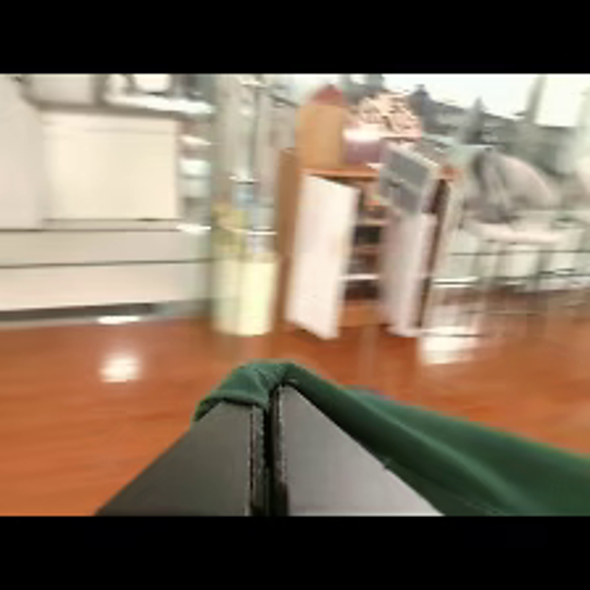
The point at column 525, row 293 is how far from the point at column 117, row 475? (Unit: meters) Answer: That's roughly 3.04 metres.
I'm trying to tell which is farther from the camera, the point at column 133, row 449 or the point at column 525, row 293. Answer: The point at column 525, row 293 is further.
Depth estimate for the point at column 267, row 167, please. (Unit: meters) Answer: Close to 3.31 metres.
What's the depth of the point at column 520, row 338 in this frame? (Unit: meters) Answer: Its depth is about 3.61 metres.
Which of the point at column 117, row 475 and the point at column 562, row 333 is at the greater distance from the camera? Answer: The point at column 562, row 333 is farther.
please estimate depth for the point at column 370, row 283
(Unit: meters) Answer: Around 3.47 metres.
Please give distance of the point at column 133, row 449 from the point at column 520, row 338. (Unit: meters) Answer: The distance is about 2.35 metres.
